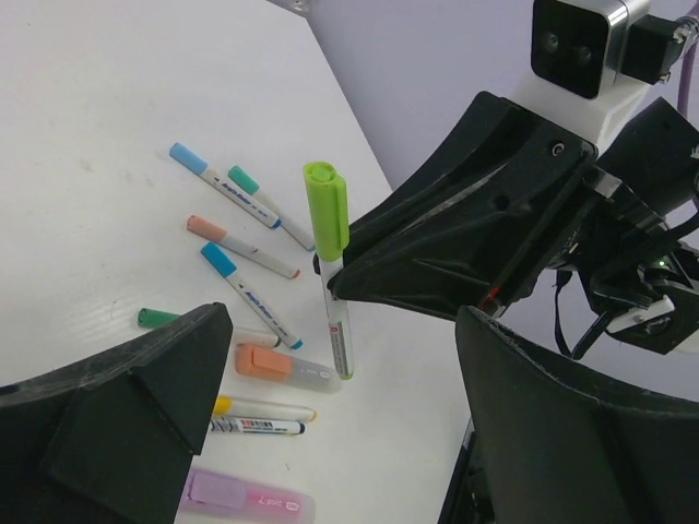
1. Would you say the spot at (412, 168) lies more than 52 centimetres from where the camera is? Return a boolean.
true
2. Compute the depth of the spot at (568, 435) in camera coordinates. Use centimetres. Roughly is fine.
7 centimetres
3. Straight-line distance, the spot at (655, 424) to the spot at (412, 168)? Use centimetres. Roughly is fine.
75 centimetres
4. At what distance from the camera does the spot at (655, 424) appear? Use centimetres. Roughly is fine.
5 centimetres
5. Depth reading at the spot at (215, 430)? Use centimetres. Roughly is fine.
29 centimetres
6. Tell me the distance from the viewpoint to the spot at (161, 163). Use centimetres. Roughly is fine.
34 centimetres
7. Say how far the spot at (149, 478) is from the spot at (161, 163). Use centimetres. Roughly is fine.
30 centimetres
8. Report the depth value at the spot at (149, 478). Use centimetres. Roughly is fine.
9 centimetres
